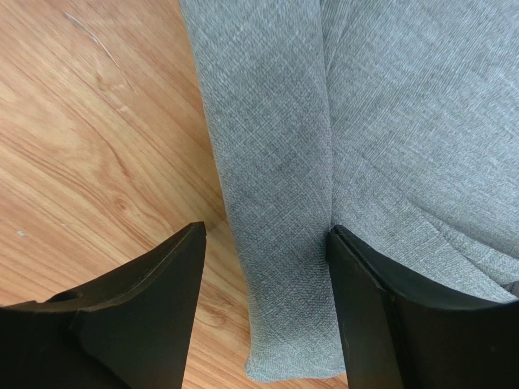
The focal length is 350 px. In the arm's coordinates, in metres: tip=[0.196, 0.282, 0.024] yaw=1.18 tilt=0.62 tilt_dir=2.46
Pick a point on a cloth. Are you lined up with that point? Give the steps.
Cloth: at (411, 115)
Spot straight below the gripper: (265, 233)
Error right in the picture ≈ 0.067 m
Error up in the picture ≈ 0.048 m
Picture right, in the arm's axes = (cos(yaw), sin(yaw)) = (cos(1.18), sin(1.18)) = (0.381, 0.925)
Picture up, in the arm's axes = (-sin(yaw), cos(yaw)) = (-0.925, 0.381)
Move = error right × picture right + error up × picture up = 0.067 × (0.381, 0.925) + 0.048 × (-0.925, 0.381) = (-0.019, 0.080) m
New position = tip + move = (0.196, 0.282) + (-0.019, 0.080) = (0.177, 0.362) m
Distance to move = √((-0.019)² + 0.080²) = 0.082 m
Lined up (within 0.02 m)? 0.082 ≥ 0.02, so no
